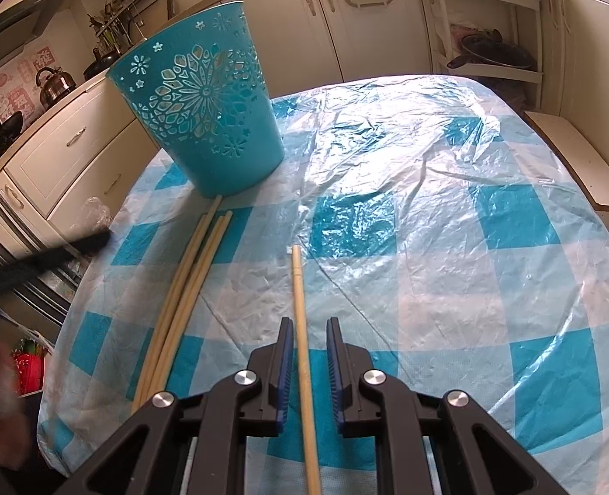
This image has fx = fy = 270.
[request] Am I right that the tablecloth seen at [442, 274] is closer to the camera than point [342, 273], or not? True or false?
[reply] True.
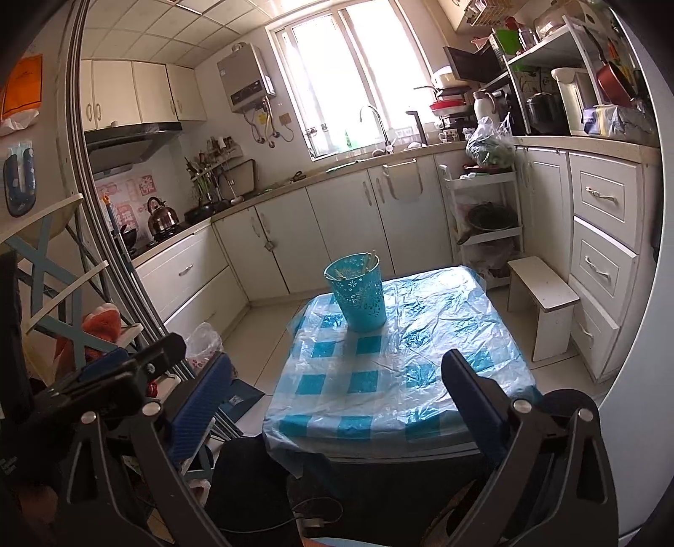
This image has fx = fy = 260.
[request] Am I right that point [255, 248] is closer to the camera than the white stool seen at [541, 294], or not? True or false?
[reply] False.
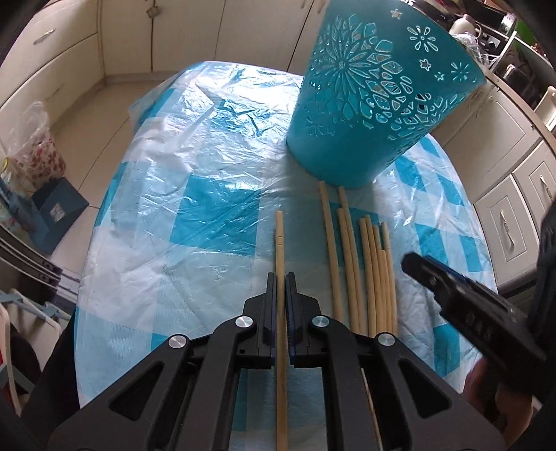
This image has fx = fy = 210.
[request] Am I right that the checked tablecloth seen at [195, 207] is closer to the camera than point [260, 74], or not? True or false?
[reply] True.
